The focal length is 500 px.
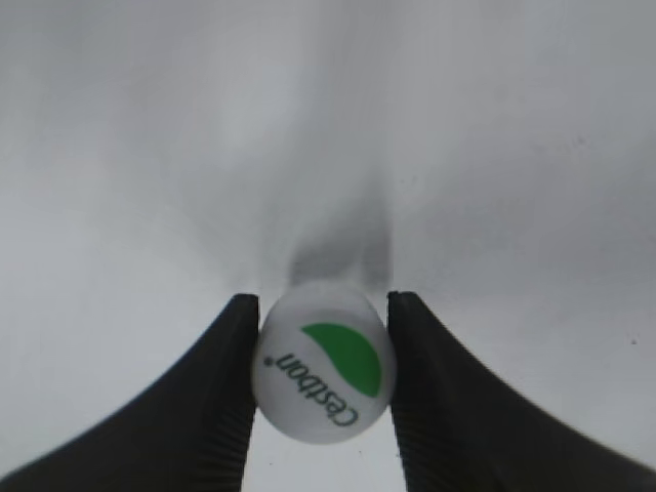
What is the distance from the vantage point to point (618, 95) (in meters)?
0.111

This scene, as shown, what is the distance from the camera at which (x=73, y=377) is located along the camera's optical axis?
0.448 ft

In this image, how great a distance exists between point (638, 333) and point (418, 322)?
0.225 ft

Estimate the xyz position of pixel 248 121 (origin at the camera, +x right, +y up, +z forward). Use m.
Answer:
(-0.018, 0.024, 0.113)

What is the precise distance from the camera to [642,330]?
130 millimetres

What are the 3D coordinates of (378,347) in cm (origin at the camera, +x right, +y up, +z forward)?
(1.0, -2.5, 10.2)

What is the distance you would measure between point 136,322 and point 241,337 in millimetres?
47

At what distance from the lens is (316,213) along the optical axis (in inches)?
4.74

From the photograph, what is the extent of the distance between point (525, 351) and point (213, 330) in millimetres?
82

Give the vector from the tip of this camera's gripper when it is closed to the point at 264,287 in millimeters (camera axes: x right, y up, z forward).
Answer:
(-15, 10, 6)

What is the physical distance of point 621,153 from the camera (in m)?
0.115

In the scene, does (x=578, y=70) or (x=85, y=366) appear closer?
(x=578, y=70)

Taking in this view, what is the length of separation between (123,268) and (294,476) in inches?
3.05

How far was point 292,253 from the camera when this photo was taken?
0.124 meters

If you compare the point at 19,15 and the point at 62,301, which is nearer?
the point at 19,15

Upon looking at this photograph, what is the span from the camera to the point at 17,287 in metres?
0.128

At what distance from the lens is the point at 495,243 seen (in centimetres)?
12.2

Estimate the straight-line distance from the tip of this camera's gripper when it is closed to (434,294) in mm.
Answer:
29

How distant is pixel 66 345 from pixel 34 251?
27 mm

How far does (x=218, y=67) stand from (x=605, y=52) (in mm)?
83

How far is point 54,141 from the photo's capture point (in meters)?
0.115

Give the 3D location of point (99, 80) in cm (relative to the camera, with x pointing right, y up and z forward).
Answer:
(-5.0, 3.2, 11.1)

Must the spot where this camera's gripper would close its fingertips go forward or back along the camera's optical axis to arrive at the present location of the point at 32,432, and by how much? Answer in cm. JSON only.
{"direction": "forward", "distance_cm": 2.2}

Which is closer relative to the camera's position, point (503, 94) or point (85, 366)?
point (503, 94)

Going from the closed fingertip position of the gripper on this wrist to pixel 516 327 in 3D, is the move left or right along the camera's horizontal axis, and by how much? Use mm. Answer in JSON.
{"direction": "right", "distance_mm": 49}
